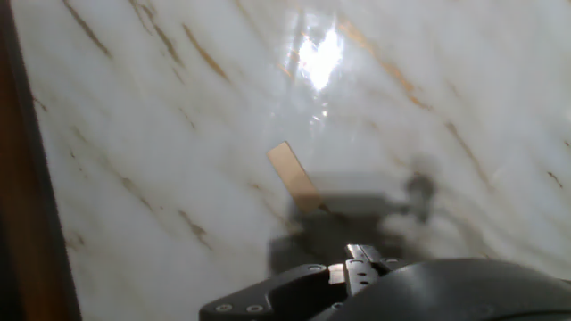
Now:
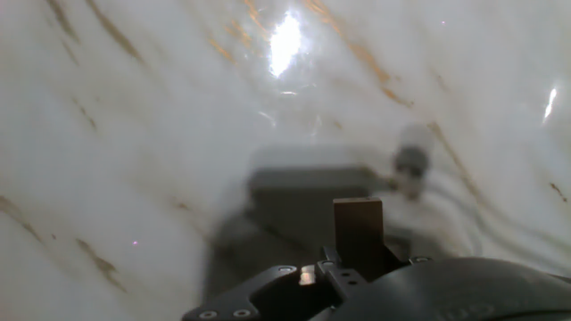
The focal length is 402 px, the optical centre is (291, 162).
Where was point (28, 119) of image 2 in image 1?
[147, 122]
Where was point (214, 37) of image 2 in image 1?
[280, 61]
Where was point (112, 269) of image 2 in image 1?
[203, 233]
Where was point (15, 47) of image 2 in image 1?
[139, 71]
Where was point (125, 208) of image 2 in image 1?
[213, 187]
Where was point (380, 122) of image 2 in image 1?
[406, 123]
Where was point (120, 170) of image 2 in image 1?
[210, 160]
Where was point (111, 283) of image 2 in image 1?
[201, 244]
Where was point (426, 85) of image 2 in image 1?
[442, 93]
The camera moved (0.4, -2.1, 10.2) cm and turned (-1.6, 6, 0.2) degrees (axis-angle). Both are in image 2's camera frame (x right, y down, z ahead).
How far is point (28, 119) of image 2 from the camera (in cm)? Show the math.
Match in image 1: (147, 122)
Lens distortion: small
Without the rotation = (147, 122) rotated by (1.6, -6, -0.2) degrees = (97, 109)
Disparity in x = 97 − 28 = 69 px
Pixels from centre = 97 − 291 = -194 px
Depth = (focal length × move right − pixels from centre × move ahead) ÷ disparity = (402 × 0.4 − (-194) × 10.2) ÷ 69 = (160.8 − (-1978.8)) ÷ 69 = 2139.6 ÷ 69 = 31.0 cm
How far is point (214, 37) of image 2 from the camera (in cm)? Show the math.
Match in image 1: (280, 61)
Lens distortion: small
Without the rotation = (280, 61) rotated by (1.6, -6, -0.2) degrees = (237, 48)
Disparity in x = 237 − 214 = 23 px
Pixels from centre = 237 − 291 = -54 px
Depth = (focal length × move right − pixels from centre × move ahead) ÷ disparity = (402 × 0.4 − (-54) × 10.2) ÷ 23 = (160.8 − (-550.8)) ÷ 23 = 711.6 ÷ 23 = 30.9 cm
